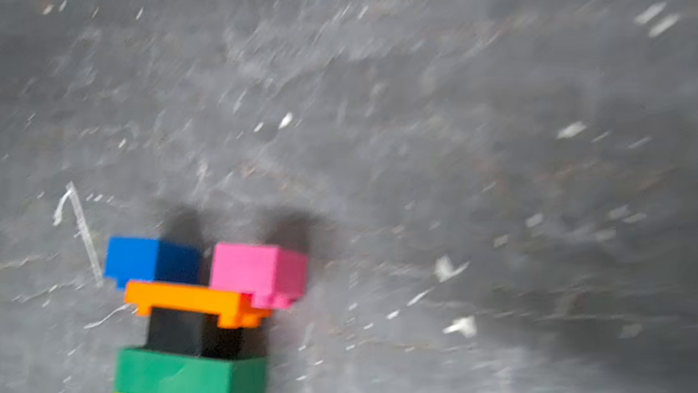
How long is the pink square brick seen at (264,270) please?
a) 4 centimeters b) 1 centimeter c) 8 centimeters d) 2 centimeters
a
